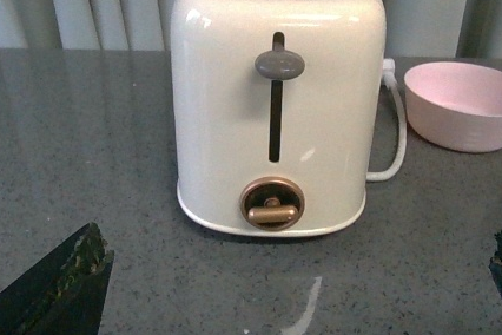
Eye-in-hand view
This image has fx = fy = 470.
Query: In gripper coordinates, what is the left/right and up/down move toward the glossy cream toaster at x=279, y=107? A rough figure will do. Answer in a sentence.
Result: Move the gripper 7 millimetres right and 46 millimetres down.
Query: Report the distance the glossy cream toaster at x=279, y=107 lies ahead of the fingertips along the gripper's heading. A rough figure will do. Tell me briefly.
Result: Close to 147 millimetres.
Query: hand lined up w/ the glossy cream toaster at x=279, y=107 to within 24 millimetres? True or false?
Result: false
